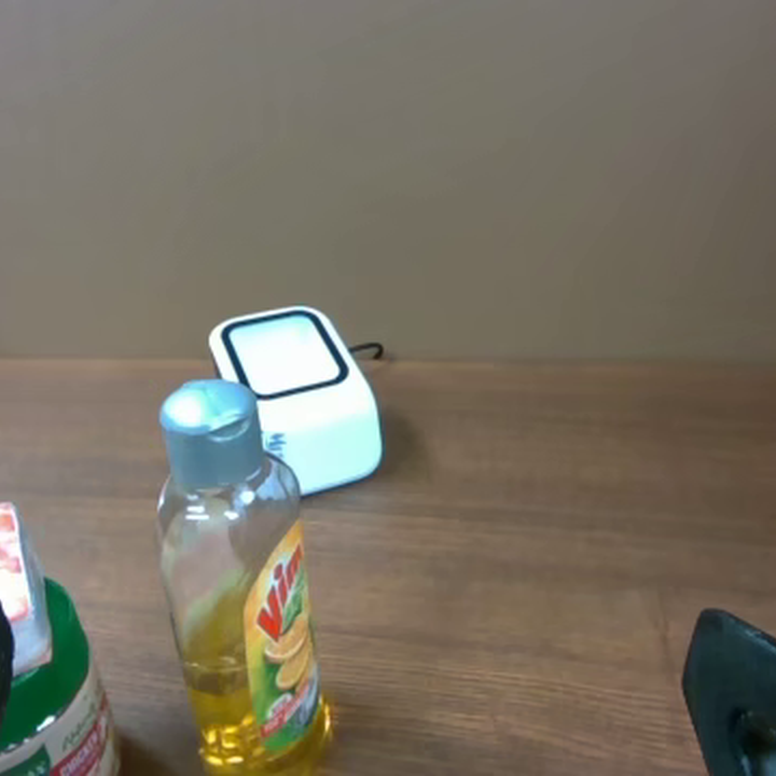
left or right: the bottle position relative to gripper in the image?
left
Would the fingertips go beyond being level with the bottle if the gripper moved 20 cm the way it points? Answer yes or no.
yes
